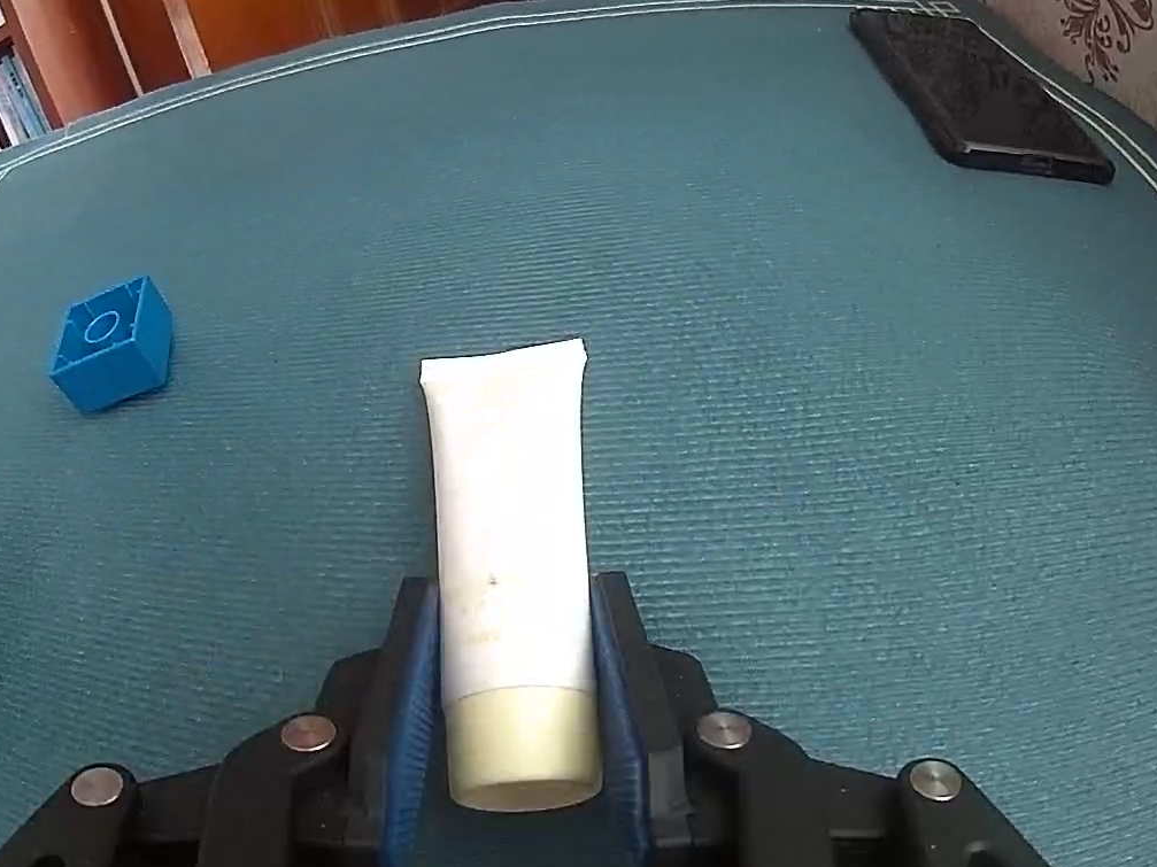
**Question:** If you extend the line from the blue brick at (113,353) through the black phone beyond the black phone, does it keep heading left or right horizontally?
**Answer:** right

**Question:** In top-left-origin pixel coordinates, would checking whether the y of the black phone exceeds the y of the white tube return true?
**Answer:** no

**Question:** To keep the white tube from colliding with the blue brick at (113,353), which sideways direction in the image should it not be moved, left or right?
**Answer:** left

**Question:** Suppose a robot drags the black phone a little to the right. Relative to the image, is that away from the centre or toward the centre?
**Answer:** away from the centre

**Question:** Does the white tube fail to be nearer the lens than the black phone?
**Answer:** no

